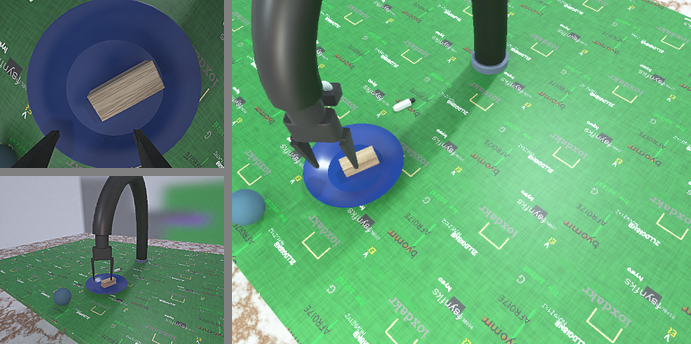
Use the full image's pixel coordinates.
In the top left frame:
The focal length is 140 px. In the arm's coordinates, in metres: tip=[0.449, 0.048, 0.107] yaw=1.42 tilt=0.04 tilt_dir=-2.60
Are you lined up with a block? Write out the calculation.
Block: pixel (125, 90)
Going straight down, the gripper lands at: (98, 114)
Gap right in the image ≈ 0.028 m
Gap up in the image ≈ 0.036 m
Image right, in the arm's axes = (cos(yaw), sin(yaw)) = (cos(1.42), sin(1.42)) = (0.150, 0.989)
Image up, in the arm's axes = (-sin(yaw), cos(yaw)) = (-0.989, 0.150)
Move = gap right × image right + gap up × image up = 0.028 × (0.150, 0.989) + 0.036 × (-0.989, 0.150) = (-0.031, 0.033) m
Goal = tip + move = (0.449, 0.048) + (-0.031, 0.033) = (0.418, 0.081) m
Length of the move = √((-0.031)² + 0.033²) = 0.045 m
Lined up (within 0.02 m)? 0.045 ≥ 0.02, so no
